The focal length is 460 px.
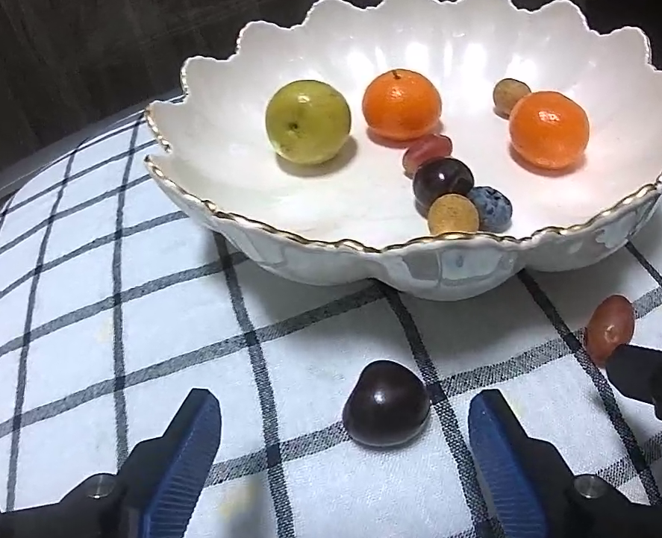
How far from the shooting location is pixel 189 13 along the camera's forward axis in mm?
483

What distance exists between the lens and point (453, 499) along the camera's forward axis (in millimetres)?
130

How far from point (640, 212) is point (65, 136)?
0.628m

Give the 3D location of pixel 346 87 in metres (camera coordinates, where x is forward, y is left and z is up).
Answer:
(0.310, -0.011, 0.129)

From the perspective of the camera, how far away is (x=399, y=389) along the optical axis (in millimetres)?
141

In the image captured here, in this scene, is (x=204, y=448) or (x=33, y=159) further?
(x=33, y=159)

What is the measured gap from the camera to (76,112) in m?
0.509

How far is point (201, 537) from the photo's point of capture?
0.433 feet

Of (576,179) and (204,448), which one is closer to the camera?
(204,448)

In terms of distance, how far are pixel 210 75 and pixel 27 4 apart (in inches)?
14.43

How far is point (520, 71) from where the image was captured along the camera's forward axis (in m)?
0.281

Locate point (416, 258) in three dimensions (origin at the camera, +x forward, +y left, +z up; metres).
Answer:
(0.121, -0.023, 0.003)

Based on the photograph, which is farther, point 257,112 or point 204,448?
point 257,112

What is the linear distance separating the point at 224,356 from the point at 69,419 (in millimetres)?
78

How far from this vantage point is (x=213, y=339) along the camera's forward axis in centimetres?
19.2

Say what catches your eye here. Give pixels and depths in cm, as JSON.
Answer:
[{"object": "dark plum", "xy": [386, 404], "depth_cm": 13.8}]

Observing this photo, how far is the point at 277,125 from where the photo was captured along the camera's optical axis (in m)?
0.237

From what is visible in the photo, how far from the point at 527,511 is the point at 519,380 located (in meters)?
0.089
